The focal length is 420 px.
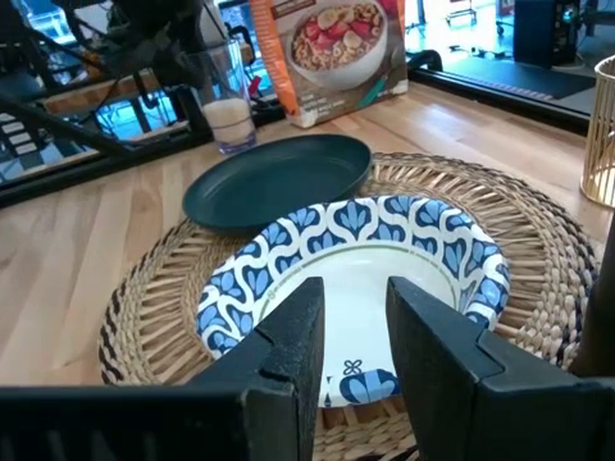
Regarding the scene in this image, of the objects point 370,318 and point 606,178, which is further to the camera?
point 606,178

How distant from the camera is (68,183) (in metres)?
0.649

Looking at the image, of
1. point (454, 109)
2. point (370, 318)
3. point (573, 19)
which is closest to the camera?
point (370, 318)

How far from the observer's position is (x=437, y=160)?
0.442 meters

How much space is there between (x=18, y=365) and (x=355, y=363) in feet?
0.864

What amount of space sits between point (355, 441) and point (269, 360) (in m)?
0.173

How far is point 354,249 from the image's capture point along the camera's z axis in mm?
315

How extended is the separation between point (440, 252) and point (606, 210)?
156 mm

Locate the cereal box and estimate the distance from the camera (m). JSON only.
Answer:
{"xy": [329, 48], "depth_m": 0.592}

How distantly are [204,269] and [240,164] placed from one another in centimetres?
17.6

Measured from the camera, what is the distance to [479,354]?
0.211 feet

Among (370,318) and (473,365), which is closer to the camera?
(473,365)

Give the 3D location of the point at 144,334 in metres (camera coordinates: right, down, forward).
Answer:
(-0.122, 0.078, 0.313)

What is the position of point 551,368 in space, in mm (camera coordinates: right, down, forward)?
(37, 21, 60)

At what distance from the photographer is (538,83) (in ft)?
7.844

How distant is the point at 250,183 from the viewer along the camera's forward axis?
0.475m

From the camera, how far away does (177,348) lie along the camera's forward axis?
29.2 centimetres

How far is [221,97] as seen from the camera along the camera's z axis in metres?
0.561
